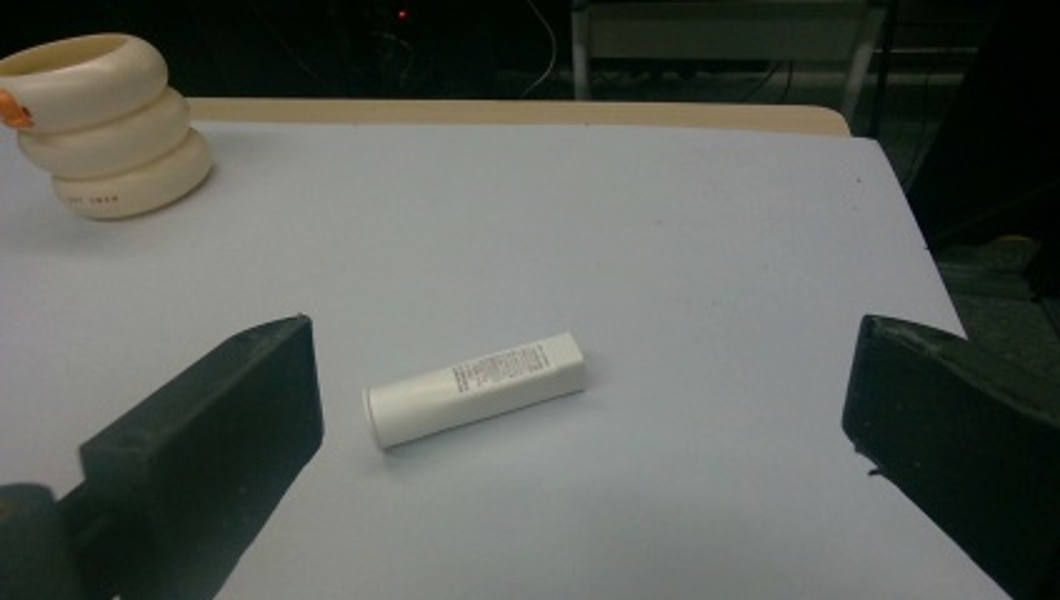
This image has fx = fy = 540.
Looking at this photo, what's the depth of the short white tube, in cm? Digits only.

21.1

